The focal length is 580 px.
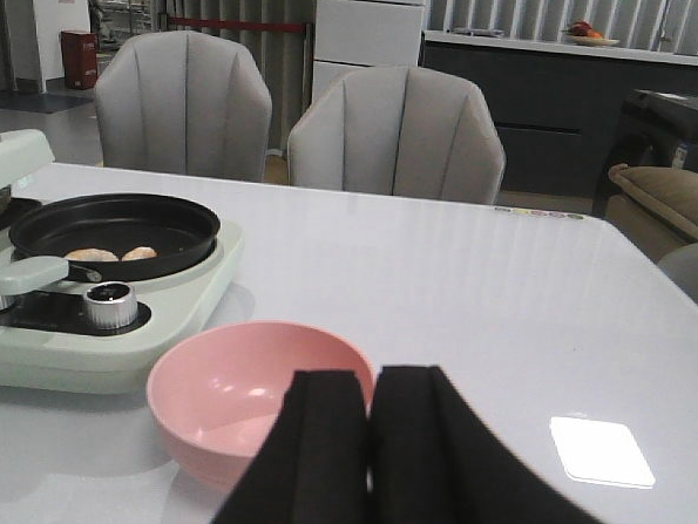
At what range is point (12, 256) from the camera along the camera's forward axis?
46.2cm

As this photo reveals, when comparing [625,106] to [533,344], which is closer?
[533,344]

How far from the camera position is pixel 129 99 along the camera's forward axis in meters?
1.635

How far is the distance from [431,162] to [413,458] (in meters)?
1.253

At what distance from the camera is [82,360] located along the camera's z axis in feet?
1.174

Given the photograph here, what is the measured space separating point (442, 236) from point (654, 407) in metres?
0.362

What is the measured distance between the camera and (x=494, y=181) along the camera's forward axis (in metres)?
1.194

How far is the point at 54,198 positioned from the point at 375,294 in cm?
46.2

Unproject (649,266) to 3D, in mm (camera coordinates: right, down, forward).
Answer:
(375, 6, 724)

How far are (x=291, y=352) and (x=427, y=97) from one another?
3.326 feet

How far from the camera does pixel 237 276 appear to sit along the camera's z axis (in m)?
0.599

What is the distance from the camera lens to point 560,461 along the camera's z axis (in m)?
0.389

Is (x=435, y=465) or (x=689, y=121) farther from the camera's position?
(x=689, y=121)

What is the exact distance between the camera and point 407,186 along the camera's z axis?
1333mm

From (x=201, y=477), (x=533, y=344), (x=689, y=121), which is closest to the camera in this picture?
(x=201, y=477)

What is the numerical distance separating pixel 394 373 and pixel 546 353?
17.25 inches

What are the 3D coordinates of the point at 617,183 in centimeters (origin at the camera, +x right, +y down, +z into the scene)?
(73.3, -21.5, 157.6)

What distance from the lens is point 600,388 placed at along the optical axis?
1.540ft

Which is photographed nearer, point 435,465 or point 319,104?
point 435,465

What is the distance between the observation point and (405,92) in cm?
132.5

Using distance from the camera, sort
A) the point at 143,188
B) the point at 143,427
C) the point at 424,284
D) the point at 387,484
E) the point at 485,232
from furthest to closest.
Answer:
the point at 143,188 > the point at 485,232 > the point at 424,284 > the point at 143,427 > the point at 387,484

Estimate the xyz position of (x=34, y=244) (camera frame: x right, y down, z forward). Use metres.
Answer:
(-0.261, -0.015, 0.485)

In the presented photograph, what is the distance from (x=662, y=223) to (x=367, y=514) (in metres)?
1.472
